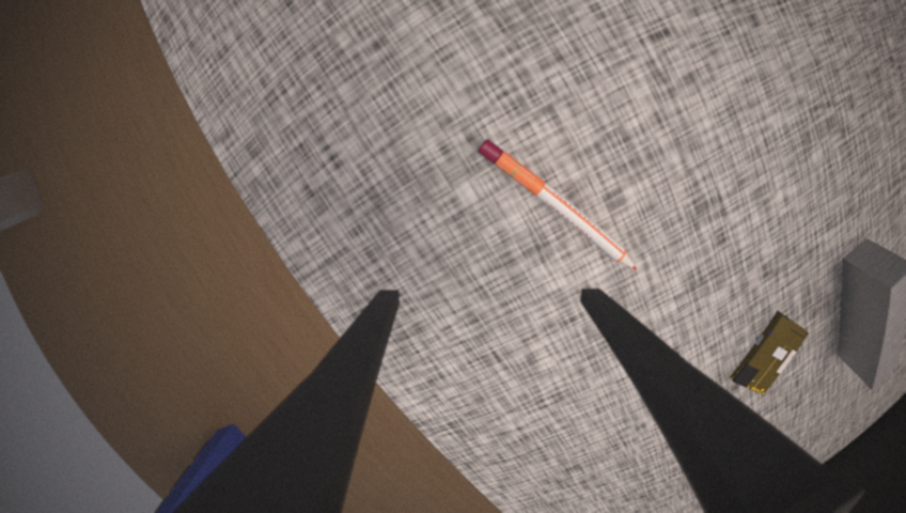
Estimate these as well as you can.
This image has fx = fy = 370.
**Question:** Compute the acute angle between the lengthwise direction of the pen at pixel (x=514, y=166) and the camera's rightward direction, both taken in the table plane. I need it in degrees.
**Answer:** 35

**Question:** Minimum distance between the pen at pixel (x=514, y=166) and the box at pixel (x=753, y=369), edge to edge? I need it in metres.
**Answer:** 0.136

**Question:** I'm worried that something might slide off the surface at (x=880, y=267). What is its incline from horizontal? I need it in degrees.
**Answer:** 90

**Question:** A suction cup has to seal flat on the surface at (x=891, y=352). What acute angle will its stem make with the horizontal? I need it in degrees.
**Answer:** 90

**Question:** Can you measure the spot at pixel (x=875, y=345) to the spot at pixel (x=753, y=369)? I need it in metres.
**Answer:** 0.120

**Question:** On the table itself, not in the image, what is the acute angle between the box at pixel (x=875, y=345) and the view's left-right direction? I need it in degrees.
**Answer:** 61

